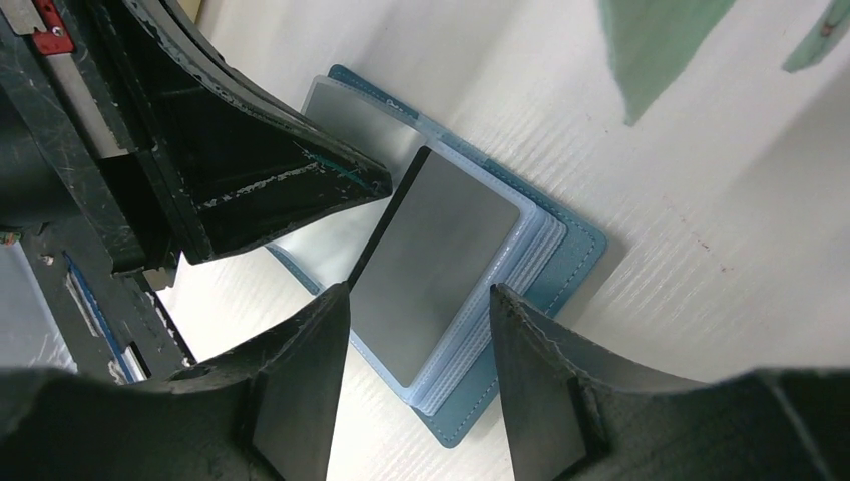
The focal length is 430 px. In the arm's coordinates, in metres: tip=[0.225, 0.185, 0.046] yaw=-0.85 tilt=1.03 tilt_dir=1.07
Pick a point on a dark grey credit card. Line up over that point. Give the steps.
Dark grey credit card: at (436, 261)
Going straight down, the gripper lands at: (451, 286)
Error right in the picture ≈ -0.007 m
Error up in the picture ≈ 0.010 m
Picture right, in the arm's axes = (cos(yaw), sin(yaw)) = (cos(-0.85), sin(-0.85)) = (0.660, -0.751)
Picture up, in the arm's axes = (-sin(yaw), cos(yaw)) = (0.751, 0.660)
Move = error right × picture right + error up × picture up = -0.007 × (0.660, -0.751) + 0.010 × (0.751, 0.660) = (0.003, 0.012) m
New position = tip + move = (0.225, 0.185) + (0.003, 0.012) = (0.228, 0.197) m
Distance to move = √(0.003² + 0.012²) = 0.012 m
Already lined up (within 0.02 m)? 0.012 < 0.02, so yes
